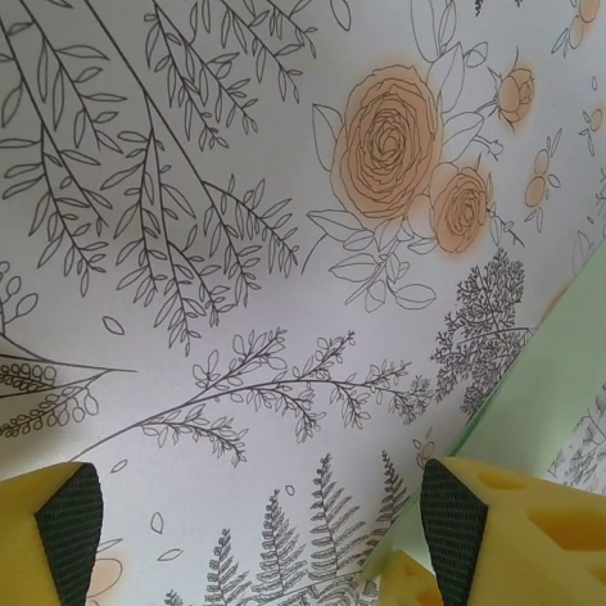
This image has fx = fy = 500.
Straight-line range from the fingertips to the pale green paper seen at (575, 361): 9 inches.
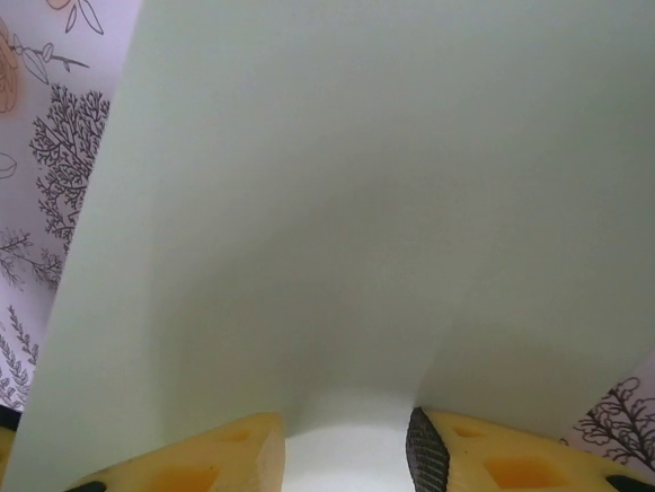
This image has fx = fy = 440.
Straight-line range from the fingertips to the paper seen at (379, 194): 2 inches.
